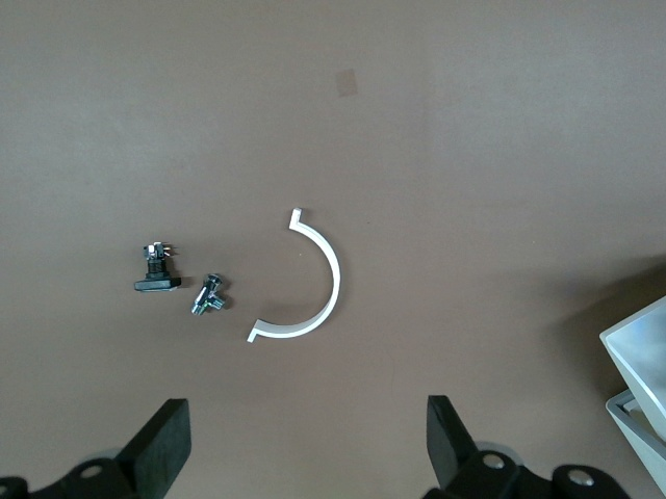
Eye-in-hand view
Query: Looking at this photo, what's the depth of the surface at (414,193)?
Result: Approximately 20.3 in.
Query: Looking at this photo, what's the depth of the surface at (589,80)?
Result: Approximately 18.7 in.
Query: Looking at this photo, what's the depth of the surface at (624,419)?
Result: Approximately 20.7 in.
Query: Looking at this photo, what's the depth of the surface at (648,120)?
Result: Approximately 19.0 in.
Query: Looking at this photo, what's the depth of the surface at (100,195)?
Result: Approximately 21.1 in.
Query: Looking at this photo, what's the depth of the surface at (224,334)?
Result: Approximately 22.4 in.
